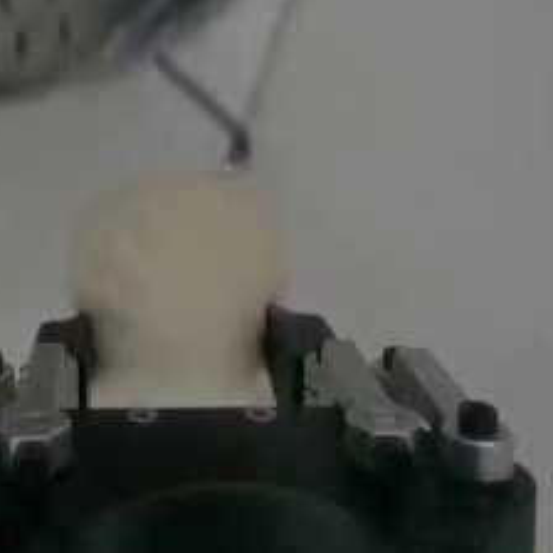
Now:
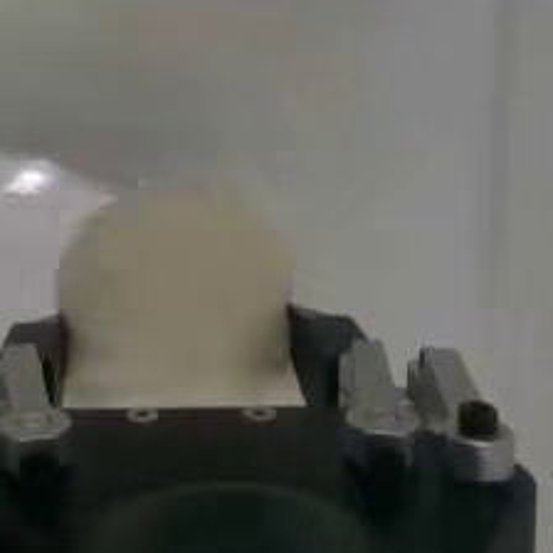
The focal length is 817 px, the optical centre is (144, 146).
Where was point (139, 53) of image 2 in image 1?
out of view
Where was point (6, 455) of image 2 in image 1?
on the gripper
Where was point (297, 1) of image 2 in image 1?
out of view
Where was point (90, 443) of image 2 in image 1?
on the gripper
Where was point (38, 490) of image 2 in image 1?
on the gripper
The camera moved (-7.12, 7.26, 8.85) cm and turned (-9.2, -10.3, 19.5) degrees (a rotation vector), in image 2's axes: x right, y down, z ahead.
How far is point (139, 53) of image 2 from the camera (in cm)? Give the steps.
Match in image 1: out of view, so can't triangulate
Depth by eye ≈ 41.9 cm
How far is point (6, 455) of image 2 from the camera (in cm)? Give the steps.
Match in image 1: it moves with the camera, so can't triangulate
Depth by eye ≈ 15.0 cm
